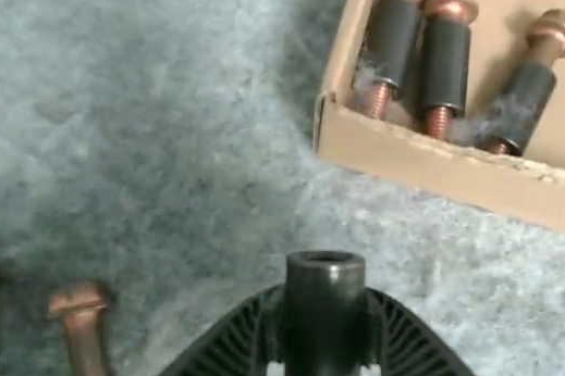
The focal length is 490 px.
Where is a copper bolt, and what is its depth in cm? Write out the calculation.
Pixel: (553, 38)
Edges: (554, 9), (554, 63)
Size in pixels = 63 - 9 = 54 px
Actual size ≈ 2.0 cm
Depth = focal length · actual size / size in pixels = 490 · 2.0 / 54 = 18.1 cm
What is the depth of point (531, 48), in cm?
18.7
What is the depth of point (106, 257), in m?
0.16
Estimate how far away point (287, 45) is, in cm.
18.4
